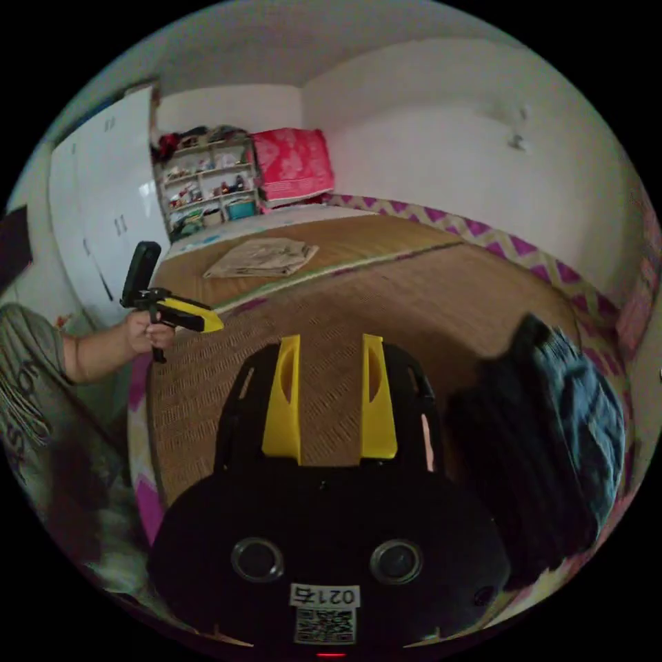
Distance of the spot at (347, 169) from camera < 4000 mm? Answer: Yes
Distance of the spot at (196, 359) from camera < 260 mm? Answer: No
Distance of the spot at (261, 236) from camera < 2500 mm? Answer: Yes
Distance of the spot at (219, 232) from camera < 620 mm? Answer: No
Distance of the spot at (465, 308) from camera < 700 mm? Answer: Yes
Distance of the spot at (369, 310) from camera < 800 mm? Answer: Yes
